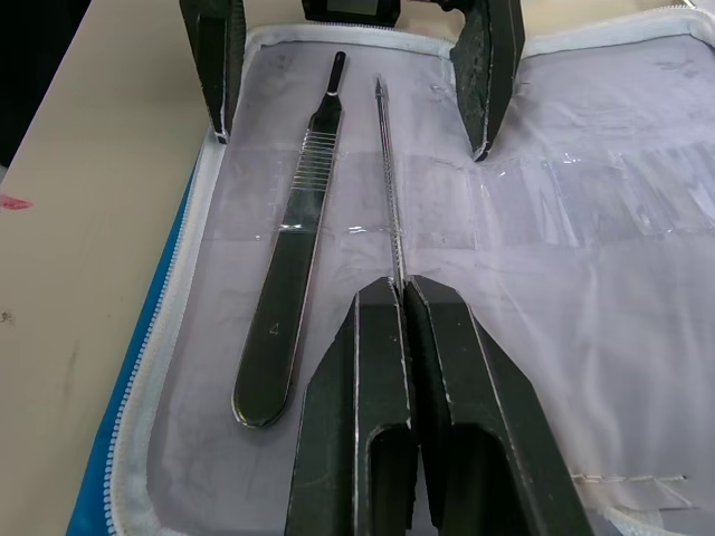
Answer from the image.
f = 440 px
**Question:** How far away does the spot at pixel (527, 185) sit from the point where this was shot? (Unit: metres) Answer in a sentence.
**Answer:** From the viewpoint of this photo, the spot at pixel (527, 185) is 0.13 m away.

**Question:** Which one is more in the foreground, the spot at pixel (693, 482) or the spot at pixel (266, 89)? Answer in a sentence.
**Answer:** Between the spot at pixel (693, 482) and the spot at pixel (266, 89), the one more in the foreground is the spot at pixel (693, 482).

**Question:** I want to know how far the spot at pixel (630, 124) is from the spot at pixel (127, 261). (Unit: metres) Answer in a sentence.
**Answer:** The straight-line distance between the spot at pixel (630, 124) and the spot at pixel (127, 261) is 0.16 m.

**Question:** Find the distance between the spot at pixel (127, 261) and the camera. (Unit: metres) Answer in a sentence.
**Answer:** The spot at pixel (127, 261) sits 0.11 m from the camera.

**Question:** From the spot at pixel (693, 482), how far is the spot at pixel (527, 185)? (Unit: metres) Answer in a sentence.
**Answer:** The straight-line distance between the spot at pixel (693, 482) and the spot at pixel (527, 185) is 0.08 m.

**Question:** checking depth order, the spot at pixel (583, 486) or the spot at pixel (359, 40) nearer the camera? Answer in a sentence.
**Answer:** Of the spot at pixel (583, 486) and the spot at pixel (359, 40), the one in front from the camera's view is the spot at pixel (583, 486).

